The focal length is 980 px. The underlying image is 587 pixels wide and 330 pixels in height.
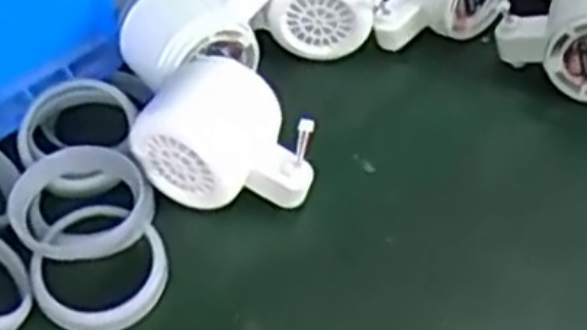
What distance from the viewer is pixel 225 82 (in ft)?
1.522

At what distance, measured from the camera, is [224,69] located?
1.529 ft

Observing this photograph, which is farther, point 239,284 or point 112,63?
point 112,63

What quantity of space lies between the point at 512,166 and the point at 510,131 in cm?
2.2

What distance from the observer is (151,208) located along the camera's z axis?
1.518 feet

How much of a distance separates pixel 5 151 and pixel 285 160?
0.146 meters

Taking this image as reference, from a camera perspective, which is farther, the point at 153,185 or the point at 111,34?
the point at 111,34

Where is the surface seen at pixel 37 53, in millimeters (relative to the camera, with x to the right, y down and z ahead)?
(-131, -57, 505)

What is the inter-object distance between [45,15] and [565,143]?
10.96 inches

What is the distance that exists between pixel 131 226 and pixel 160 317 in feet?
0.152

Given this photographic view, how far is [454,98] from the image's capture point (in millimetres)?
541

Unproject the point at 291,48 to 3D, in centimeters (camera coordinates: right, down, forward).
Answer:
(-0.1, -6.5, 54.7)

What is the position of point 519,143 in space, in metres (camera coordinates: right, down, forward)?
(0.121, -0.012, 0.522)

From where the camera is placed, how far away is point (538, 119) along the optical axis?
0.526m

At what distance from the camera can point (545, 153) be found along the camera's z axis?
0.517 m

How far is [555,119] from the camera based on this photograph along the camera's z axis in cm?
52.4

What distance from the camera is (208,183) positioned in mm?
458

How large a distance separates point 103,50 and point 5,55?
6.0 cm

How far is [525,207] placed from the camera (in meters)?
0.508

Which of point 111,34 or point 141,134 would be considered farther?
point 111,34

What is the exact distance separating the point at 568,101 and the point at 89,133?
0.258 meters
